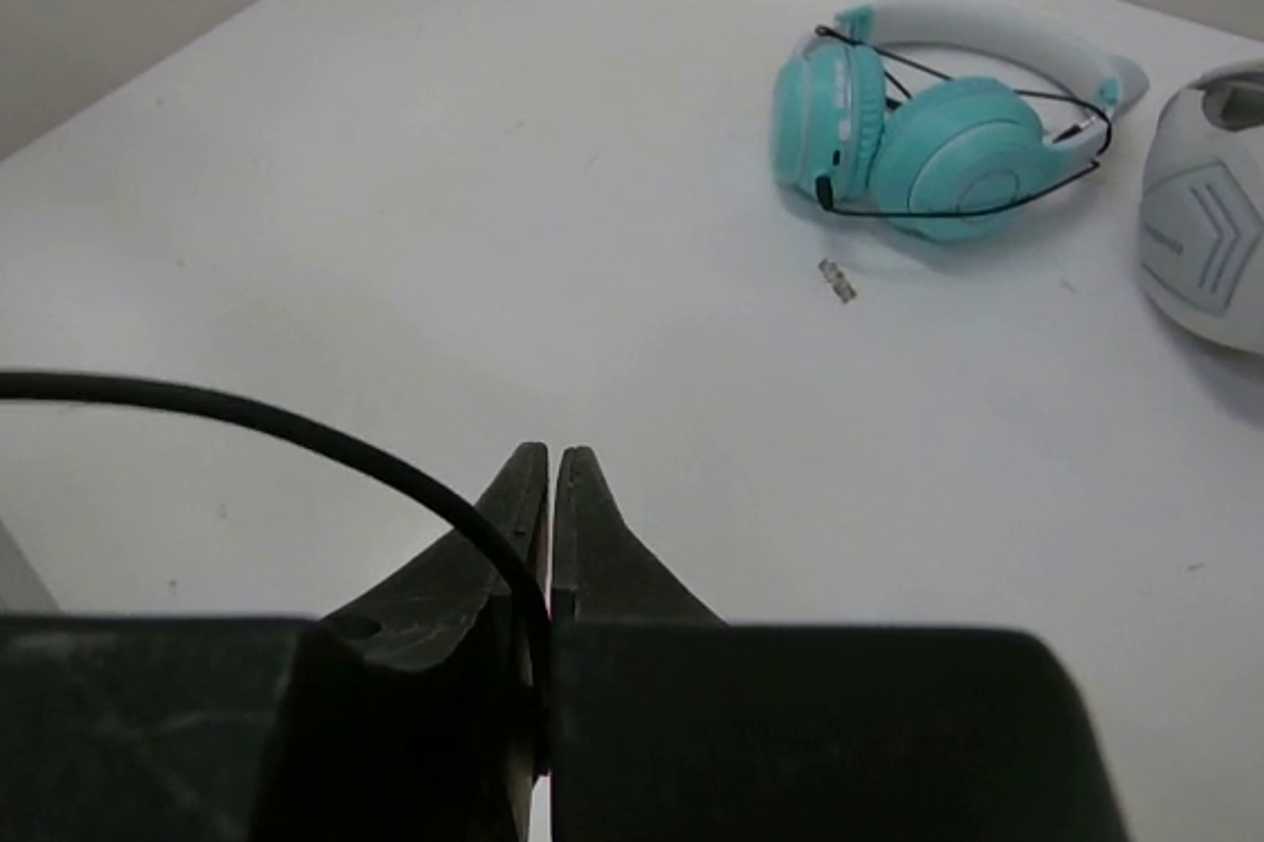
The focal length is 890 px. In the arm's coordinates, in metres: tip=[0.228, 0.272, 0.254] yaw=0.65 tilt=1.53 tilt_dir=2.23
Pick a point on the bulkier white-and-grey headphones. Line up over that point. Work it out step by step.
Bulkier white-and-grey headphones: pixel (1226, 191)
Spot straight below the gripper: (674, 784)
Offset right in the image: about 0.249 m
Offset up in the image: about 0.203 m
Image right, in the arm's axes = (cos(yaw), sin(yaw)) = (cos(0.65), sin(0.65)) = (0.796, 0.605)
Image up, in the arm's axes = (-sin(yaw), cos(yaw)) = (-0.605, 0.796)
Move = offset right * image right + offset up * image up = 0.249 * (0.796, 0.605) + 0.203 * (-0.605, 0.796) = (0.075, 0.312) m
Target = tip + move = (0.228, 0.272) + (0.075, 0.312) = (0.303, 0.584) m
Length of the move = sqrt(0.075^2 + 0.312^2) = 0.321 m
Lined up already (within 0.02 m)? 0.321 >= 0.02, so no
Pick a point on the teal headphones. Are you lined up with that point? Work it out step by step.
Teal headphones: pixel (930, 124)
Spot straight below the gripper: (674, 784)
Offset right in the image: about 0.145 m
Offset up in the image: about 0.275 m
Image right, in the arm's axes = (cos(yaw), sin(yaw)) = (cos(0.65), sin(0.65)) = (0.796, 0.605)
Image up, in the arm's axes = (-sin(yaw), cos(yaw)) = (-0.605, 0.796)
Move = offset right * image right + offset up * image up = 0.145 * (0.796, 0.605) + 0.275 * (-0.605, 0.796) = (-0.051, 0.307) m
Target = tip + move = (0.228, 0.272) + (-0.051, 0.307) = (0.177, 0.579) m
Length of the move = sqrt((-0.051)^2 + 0.307^2) = 0.311 m
Lined up (within 0.02 m)? 0.311 >= 0.02, so no
